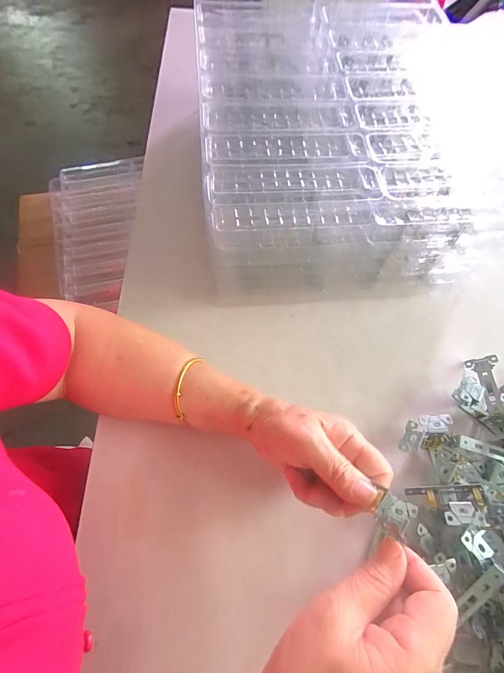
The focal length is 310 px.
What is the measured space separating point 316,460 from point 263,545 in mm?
123

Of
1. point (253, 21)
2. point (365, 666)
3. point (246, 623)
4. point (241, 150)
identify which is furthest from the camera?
point (253, 21)

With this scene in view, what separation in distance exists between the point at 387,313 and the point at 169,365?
0.926ft

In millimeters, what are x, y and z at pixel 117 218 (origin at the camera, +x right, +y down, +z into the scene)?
(-320, -273, 791)

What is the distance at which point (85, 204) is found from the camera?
0.814 meters

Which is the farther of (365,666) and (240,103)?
(240,103)

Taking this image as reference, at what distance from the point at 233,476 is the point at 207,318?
0.193 m

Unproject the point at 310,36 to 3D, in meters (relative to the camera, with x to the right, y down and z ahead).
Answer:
(0.088, -0.431, 0.498)

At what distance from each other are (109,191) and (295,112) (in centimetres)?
57.8

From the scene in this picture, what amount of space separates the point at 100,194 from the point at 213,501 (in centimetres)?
80.1

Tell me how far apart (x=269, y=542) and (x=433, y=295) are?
1.214 ft

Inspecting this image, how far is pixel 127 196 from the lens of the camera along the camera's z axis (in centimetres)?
82.2

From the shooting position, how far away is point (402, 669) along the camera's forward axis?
0.132 meters

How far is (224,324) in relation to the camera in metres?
0.399

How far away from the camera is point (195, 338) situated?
385mm

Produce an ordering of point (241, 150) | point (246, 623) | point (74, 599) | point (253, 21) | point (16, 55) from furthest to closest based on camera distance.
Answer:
1. point (16, 55)
2. point (253, 21)
3. point (241, 150)
4. point (246, 623)
5. point (74, 599)

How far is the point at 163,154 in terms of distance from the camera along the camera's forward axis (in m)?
0.573

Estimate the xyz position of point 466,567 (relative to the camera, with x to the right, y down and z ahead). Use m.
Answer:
(0.196, 0.212, 0.256)

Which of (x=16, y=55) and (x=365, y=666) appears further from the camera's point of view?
(x=16, y=55)

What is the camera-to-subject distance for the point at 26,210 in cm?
82.7

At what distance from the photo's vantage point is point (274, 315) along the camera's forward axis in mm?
410

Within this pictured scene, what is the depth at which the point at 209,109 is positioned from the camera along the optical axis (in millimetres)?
407

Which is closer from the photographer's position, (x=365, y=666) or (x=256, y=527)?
(x=365, y=666)
